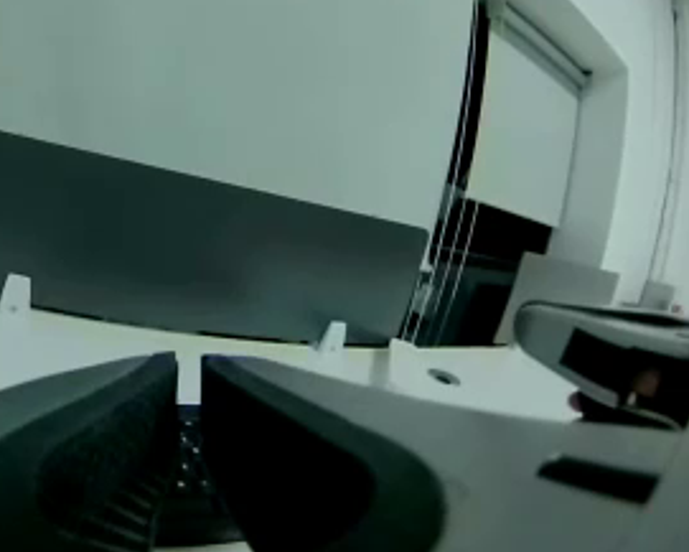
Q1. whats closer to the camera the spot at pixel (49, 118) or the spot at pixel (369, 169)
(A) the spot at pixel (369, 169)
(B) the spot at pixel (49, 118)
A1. (B)

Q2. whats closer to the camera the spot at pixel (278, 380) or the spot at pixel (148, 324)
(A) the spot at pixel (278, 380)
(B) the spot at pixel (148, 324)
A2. (A)

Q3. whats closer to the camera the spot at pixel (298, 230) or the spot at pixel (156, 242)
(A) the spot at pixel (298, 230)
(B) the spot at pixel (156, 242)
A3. (B)

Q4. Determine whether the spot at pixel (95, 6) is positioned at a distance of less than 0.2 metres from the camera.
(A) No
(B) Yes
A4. (A)

